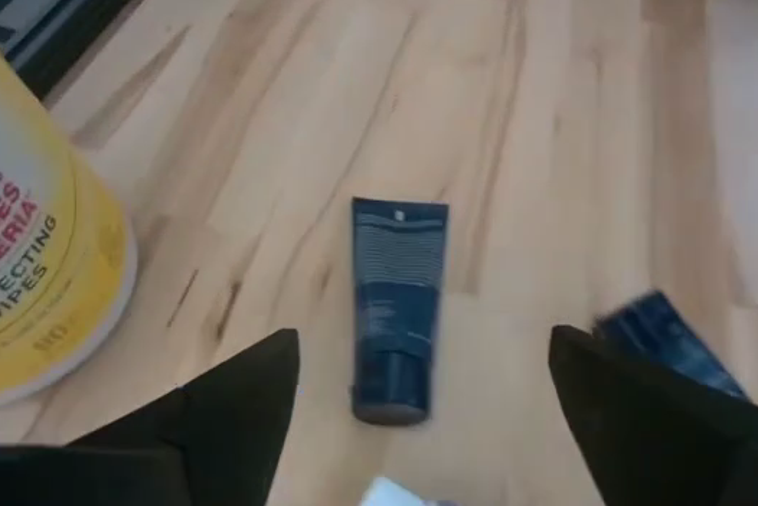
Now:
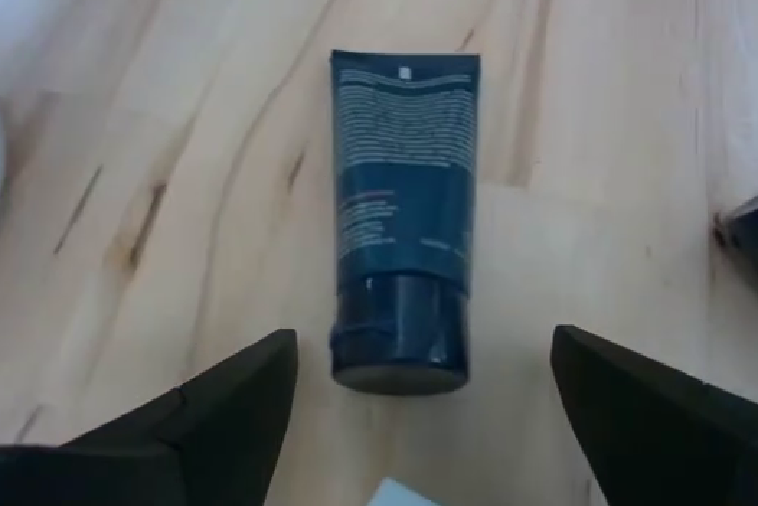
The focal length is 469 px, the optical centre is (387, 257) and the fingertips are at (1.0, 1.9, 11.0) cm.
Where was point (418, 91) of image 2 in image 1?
[408, 230]
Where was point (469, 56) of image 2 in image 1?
[441, 206]
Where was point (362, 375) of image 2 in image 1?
[368, 411]
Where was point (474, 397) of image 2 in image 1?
[435, 429]
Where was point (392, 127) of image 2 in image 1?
[391, 259]
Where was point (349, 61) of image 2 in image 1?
[364, 205]
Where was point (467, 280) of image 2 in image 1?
[433, 356]
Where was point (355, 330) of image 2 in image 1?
[365, 384]
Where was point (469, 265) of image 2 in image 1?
[435, 347]
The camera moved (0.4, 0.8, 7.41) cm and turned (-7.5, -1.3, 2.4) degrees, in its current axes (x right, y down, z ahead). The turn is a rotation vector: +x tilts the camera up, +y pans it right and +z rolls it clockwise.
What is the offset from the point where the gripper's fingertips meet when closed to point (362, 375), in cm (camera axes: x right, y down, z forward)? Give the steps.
Match in image 1: (368, 411)
Lens distortion: small
Corrected for the turn = (368, 411) rotated by (7.5, 1.3, -2.4) degrees = (384, 346)
Disparity in y = 346 - 375 = -29 px
Pixels from centre = 346 - 257 = 89 px
Depth = (focal length * move down - pixels from centre * move ahead) / disparity = (469 * 0.8 - 89 * 7.41) / (-29) = (375.2 - 659.49) / (-29) = -284.29 / (-29) = 9.8 cm
Right of the camera = (x - centre x) * depth / focal length = (362 - 387) * 9.8 / 469 = -0.5 cm
Down from the camera = (y - centre y) * depth / focal length = (375 - 257) * 9.8 / 469 = 2.5 cm
From the fingertips = (right, down, depth) - fingertips = (-0.5, 2.5, 9.8) - (1.0, 1.9, 11.0) = (-1.5, 0.6, -1.2) cm
Between the fingers? yes
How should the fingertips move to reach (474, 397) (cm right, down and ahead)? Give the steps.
Match in image 1: (435, 429)
Lens distortion: small
Corrected for the turn = (435, 429) rotated by (7.5, 1.3, -2.4) degrees = (449, 360)
Disparity in y = 360 - 397 = -37 px
Pixels from centre = 360 - 257 = 103 px
Depth = (focal length * move down - pixels from centre * move ahead) / disparity = (469 * 0.8 - 103 * 7.41) / (-37) = (375.2 - 763.23) / (-37) = -388.03 / (-37) = 10.5 cm
Right of the camera = (x - centre x) * depth / focal length = (474 - 387) * 10.5 / 469 = 1.9 cm
Down from the camera = (y - centre y) * depth / focal length = (397 - 257) * 10.5 / 469 = 3.1 cm
From the fingertips = (right, down, depth) - fingertips = (1.9, 3.1, 10.5) - (1.0, 1.9, 11.0) = (0.9, 1.2, -0.5) cm
Between the fingers? maybe
